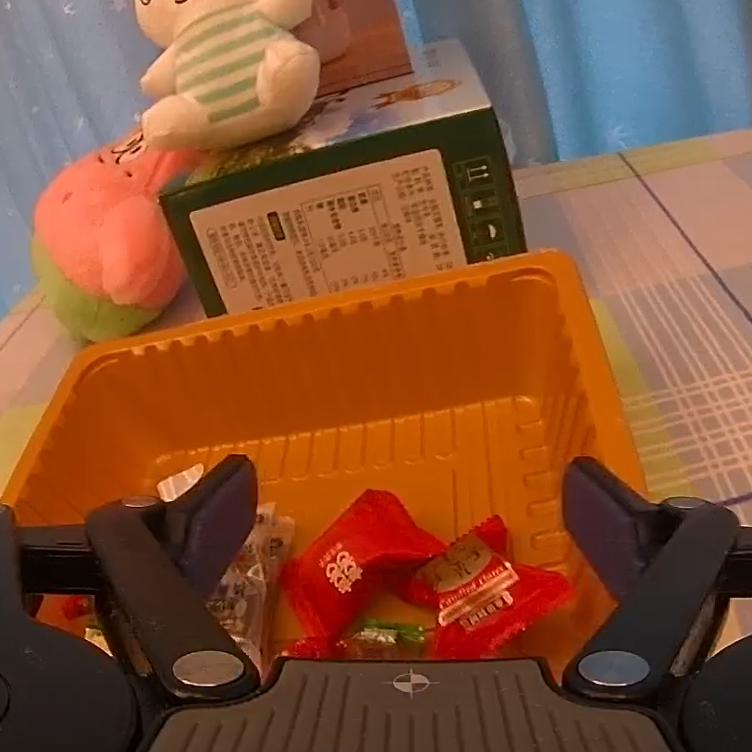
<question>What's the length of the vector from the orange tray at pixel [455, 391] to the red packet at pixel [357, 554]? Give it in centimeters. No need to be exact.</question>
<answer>~11 centimeters</answer>
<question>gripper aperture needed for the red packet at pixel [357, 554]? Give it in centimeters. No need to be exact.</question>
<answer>~3 centimeters</answer>
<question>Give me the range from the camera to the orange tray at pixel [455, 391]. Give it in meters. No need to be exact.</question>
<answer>~0.34 meters</answer>
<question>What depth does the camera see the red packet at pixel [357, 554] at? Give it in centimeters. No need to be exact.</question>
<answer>~25 centimeters</answer>
